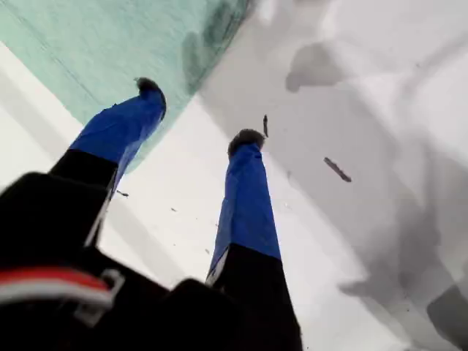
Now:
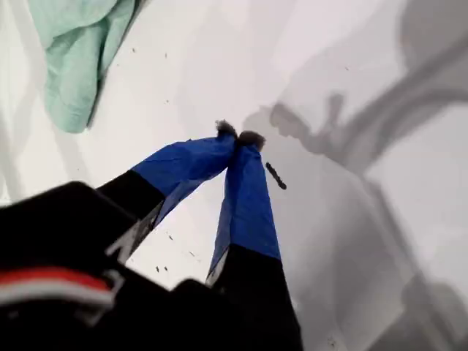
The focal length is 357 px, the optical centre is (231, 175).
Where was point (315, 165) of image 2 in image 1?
[383, 153]
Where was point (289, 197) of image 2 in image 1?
[355, 184]
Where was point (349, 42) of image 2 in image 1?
[417, 31]
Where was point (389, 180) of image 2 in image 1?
[467, 161]
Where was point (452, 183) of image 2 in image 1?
out of view
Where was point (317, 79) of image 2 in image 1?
[380, 71]
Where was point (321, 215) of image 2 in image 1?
[393, 196]
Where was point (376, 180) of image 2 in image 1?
[454, 162]
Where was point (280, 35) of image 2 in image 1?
[328, 27]
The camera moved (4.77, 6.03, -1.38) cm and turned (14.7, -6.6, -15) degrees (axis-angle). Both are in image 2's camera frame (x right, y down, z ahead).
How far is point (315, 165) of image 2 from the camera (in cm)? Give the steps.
Same point in image 1: (383, 153)
Lens distortion: small
Corrected for the turn = (383, 153) rotated by (-14.7, 6.6, 15) degrees = (428, 296)
Parallax in y = 296 - 165 = 131 px
Pixels from centre = 296 - 175 = 121 px
Depth = (focal length × move down - pixels from centre × move ahead) / parallax = (357 × 6.03 - 121 × (-1.38)) / 131 = (2152.71 - (-166.98)) / 131 = 2319.69 / 131 = 17.7 cm
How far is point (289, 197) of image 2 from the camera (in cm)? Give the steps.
Same point in image 1: (355, 184)
Lens distortion: small
Corrected for the turn = (355, 184) rotated by (-14.7, 6.6, 15) degrees = (391, 322)
Parallax in y = 322 - 197 = 125 px
Pixels from centre = 322 - 175 = 147 px
Depth = (focal length × move down - pixels from centre × move ahead) / parallax = (357 × 6.03 - 147 × (-1.38)) / 125 = (2152.71 - (-202.86)) / 125 = 2355.57 / 125 = 18.8 cm
